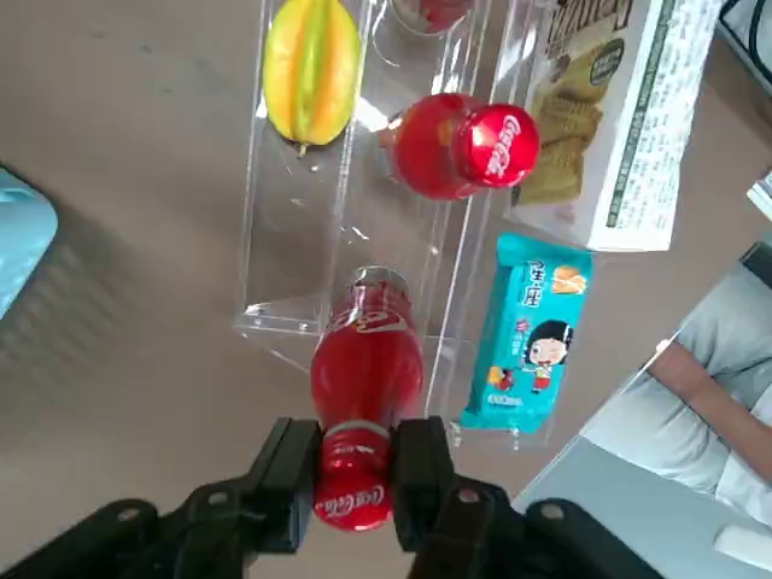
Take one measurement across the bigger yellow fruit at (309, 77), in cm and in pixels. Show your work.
True size ≈ 6.8 cm
Edge pixels: (262, 77), (357, 77)
Apparent size = 357 - 262 = 95 px
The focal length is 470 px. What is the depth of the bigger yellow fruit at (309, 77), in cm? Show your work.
Distance from the camera = focal length × true size / apparent size = 470 × 6.8 / 95 = 33.6 cm
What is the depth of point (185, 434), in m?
0.454
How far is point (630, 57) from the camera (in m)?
0.172
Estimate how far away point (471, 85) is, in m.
0.397
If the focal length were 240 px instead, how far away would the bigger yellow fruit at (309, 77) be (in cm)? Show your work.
Distance from the camera = focal length × true size / apparent size = 240 × 6.8 / 95 = 17.2 cm
